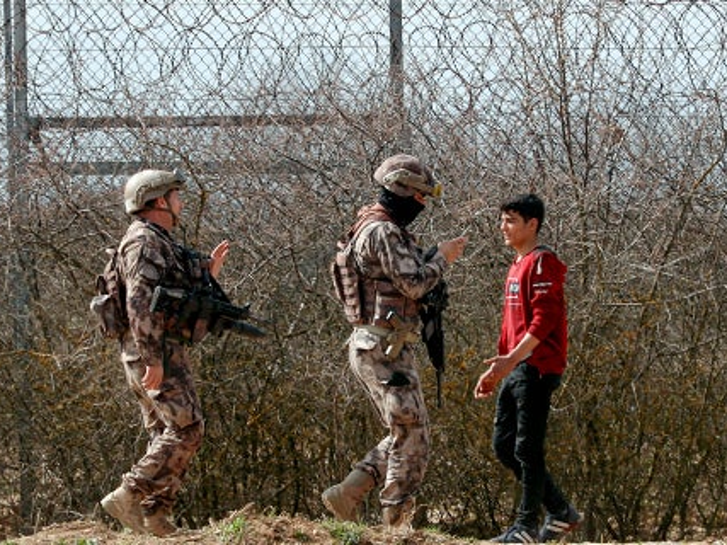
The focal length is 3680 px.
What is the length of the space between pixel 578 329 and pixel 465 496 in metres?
1.06

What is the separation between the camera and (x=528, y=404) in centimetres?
1384

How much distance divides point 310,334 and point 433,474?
848 mm

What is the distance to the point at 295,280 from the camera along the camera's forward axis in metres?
16.9

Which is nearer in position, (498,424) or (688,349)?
(498,424)

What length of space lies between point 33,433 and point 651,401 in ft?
9.41

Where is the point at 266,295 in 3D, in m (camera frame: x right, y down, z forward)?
(-0.44, 0.10, 16.79)

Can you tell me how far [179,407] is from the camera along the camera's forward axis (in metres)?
13.5

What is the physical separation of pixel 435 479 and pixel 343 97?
74.6 inches

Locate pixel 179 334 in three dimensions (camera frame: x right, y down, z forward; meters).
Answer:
(-0.67, 0.23, 13.36)

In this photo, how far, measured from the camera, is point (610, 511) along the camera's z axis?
55.5ft

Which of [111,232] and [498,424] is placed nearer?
[498,424]

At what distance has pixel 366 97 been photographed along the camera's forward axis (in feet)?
56.8

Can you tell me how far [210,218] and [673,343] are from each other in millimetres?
2214

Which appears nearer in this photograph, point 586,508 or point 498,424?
point 498,424

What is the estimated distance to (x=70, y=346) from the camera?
660 inches

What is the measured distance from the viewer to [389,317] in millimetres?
13822

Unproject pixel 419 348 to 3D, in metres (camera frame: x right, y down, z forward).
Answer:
(0.25, 0.34, 16.44)

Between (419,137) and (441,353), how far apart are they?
3191 millimetres

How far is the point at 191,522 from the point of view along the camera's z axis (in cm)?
1702

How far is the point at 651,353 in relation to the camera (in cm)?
1664
